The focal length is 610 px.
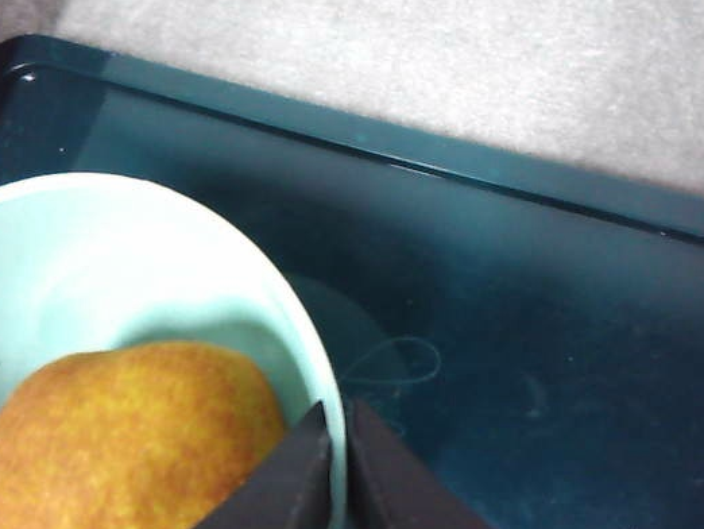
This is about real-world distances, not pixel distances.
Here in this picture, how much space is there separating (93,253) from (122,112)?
0.215 feet

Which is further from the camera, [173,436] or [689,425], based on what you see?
[689,425]

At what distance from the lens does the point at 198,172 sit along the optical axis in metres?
0.187

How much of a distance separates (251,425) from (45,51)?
0.493 feet

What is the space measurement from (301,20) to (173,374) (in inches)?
4.81

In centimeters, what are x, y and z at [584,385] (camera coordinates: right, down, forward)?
(5.9, 3.1, 15.5)

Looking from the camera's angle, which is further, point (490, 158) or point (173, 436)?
point (490, 158)

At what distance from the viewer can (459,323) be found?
0.164 meters

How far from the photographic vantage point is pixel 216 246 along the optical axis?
133mm

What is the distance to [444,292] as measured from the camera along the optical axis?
0.545ft

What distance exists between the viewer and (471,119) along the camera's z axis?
0.178m

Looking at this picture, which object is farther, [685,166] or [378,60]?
[378,60]

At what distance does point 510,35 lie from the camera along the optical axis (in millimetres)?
181

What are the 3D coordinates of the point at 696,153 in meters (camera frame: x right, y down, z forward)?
(0.091, -0.029, 0.165)

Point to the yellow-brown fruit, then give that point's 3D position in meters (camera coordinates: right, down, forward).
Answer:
[131, 459], at (-0.044, 0.039, 0.121)

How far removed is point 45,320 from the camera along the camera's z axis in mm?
157

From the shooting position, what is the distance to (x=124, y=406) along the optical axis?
12.5 cm

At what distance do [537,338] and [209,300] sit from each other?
0.280 feet
